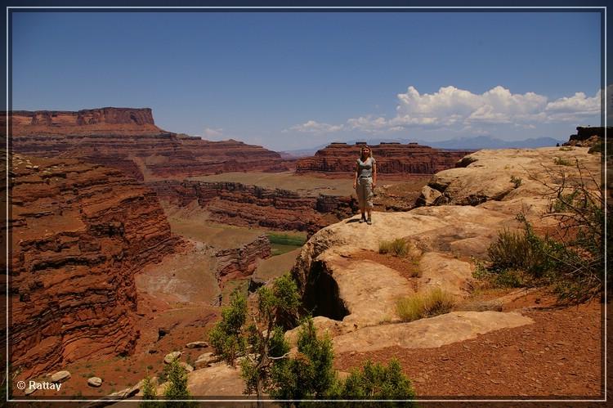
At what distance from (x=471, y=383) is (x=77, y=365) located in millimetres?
16899

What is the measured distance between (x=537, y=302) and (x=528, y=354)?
1.67m

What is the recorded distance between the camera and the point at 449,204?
13258 mm

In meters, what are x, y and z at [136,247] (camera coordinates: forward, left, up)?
(35.00, 16.36, -4.16)

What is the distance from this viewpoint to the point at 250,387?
4.05 metres

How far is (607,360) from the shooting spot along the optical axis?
3.89 m

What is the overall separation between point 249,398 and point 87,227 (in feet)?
84.4

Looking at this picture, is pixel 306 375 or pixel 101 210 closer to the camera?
pixel 306 375

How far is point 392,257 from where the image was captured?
840 cm

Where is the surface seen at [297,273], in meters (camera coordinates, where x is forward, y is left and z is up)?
(10.27, 0.24, -1.96)

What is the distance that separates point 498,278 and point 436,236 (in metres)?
2.34

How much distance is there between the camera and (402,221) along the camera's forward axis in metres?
10.2

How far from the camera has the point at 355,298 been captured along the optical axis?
686cm

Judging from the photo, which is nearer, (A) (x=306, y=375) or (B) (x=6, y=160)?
(A) (x=306, y=375)

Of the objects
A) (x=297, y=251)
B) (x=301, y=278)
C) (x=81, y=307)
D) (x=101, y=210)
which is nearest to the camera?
(x=301, y=278)

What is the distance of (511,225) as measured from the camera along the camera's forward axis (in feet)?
28.7

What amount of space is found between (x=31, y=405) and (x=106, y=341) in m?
8.76

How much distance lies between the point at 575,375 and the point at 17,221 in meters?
27.5

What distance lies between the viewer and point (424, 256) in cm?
809

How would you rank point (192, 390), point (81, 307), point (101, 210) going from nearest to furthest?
point (192, 390), point (81, 307), point (101, 210)

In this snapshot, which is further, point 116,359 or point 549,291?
point 116,359

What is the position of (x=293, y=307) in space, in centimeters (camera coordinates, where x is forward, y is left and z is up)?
(472, 17, -133)

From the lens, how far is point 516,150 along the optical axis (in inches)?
799
